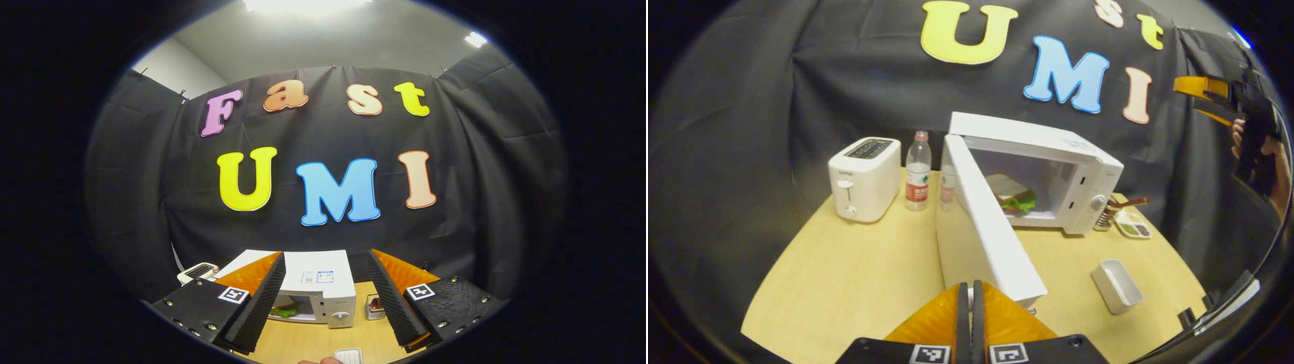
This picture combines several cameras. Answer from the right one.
How far does the camera sit from the surface at (1051, 53)?
a. 320 millimetres
b. 151 millimetres
c. 679 millimetres
d. 71 millimetres
c.
Could you check which is nearer to the camera, the open microwave at (1060, 174) or the toaster at (865, 178)?
a. the open microwave
b. the toaster
b.
How far off is the black cloth wall at (832, 70) from whoever took this picture?
a. 1219 millimetres
b. 2487 millimetres
c. 597 millimetres
d. 293 millimetres
c.
Which is closer: the pale wooden table at (851, 277), the food at (1017, 200)?
a. the pale wooden table
b. the food
a.
What's the range from the camera to the surface at (1051, 220)?
a. 601 millimetres
b. 378 millimetres
a.
I need the actual distance from the open microwave at (1060, 174) to the black cloth wall at (832, 70), not the on-screen one.
a. 420 millimetres
b. 1299 millimetres
c. 892 millimetres
d. 612 millimetres
c.
